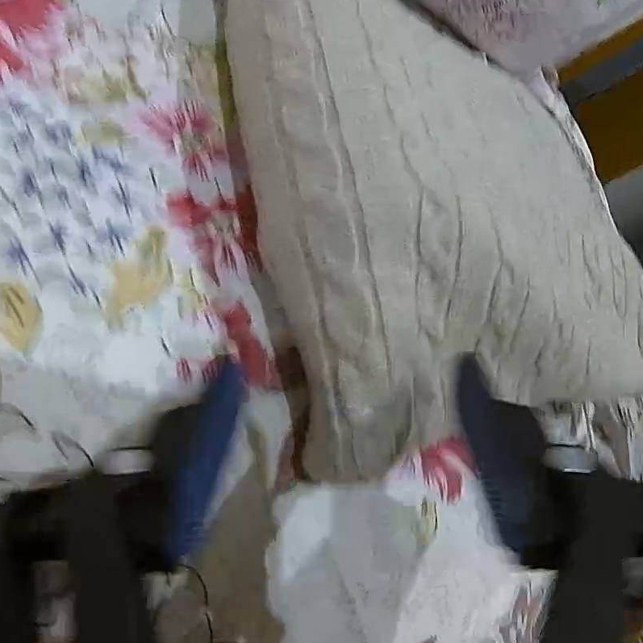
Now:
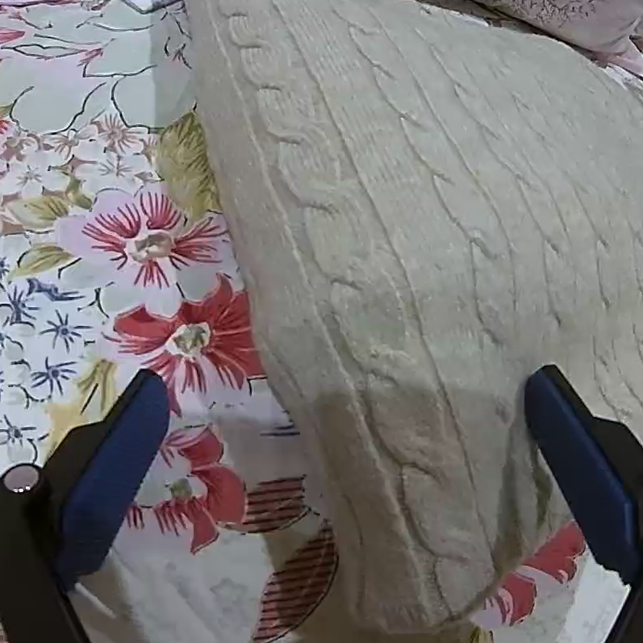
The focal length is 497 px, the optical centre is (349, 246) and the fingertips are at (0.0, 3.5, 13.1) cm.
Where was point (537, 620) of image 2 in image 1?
[463, 506]
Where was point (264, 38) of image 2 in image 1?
out of view
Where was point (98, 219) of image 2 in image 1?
[150, 108]
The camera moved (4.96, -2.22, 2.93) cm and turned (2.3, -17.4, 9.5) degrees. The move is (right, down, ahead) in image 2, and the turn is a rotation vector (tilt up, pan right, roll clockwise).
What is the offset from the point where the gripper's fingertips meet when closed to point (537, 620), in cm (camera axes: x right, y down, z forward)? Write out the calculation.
In image 1: (463, 506)
Lens distortion: too large to triangulate
Depth by eye: about 11.2 cm
Right of the camera: about 5.8 cm
Down from the camera: about 11.5 cm
Offset = (right, down, depth) - fingertips = (5.8, 11.5, 11.2) - (0.0, 3.5, 13.1) = (5.8, 8.0, -1.9) cm
Between the fingers? no
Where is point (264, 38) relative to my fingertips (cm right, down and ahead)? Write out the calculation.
In image 1: out of view, so can't triangulate
Depth by eye: about 13.8 cm
Right of the camera: about -2.5 cm
Down from the camera: about -6.2 cm
Offset = (right, down, depth) - fingertips = (-2.5, -6.2, 13.8) - (0.0, 3.5, 13.1) = (-2.5, -9.7, 0.7) cm
Between the fingers? no
